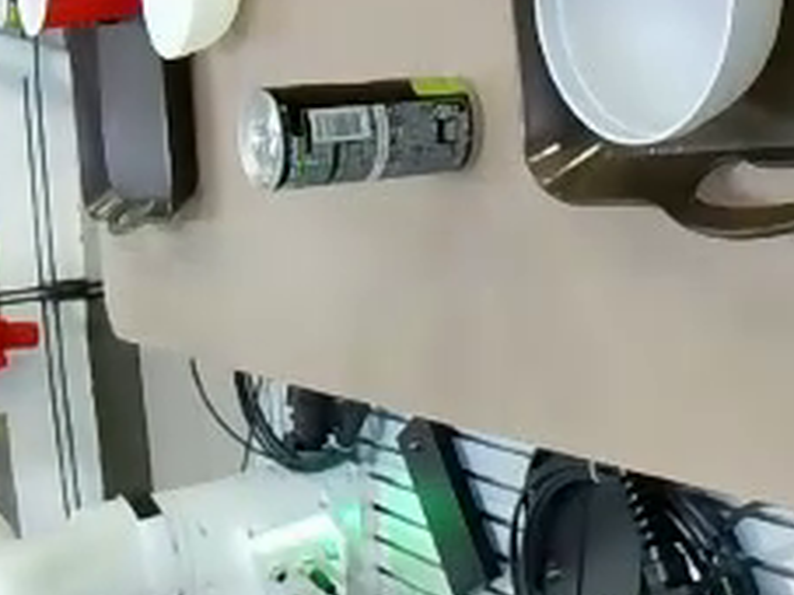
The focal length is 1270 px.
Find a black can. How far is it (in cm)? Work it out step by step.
Position in the image: (369, 131)
Edges: (239, 143), (472, 124)
Span in the image = √((472 - 239)² + (143 - 124)²) = 234 px
Physical span ≈ 11.9 cm
Depth = focal length · physical span / span in the image = 1270 · 11.9 / 234 = 64.6 cm
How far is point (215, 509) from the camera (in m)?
1.17
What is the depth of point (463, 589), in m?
0.98
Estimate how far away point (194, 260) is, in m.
1.05
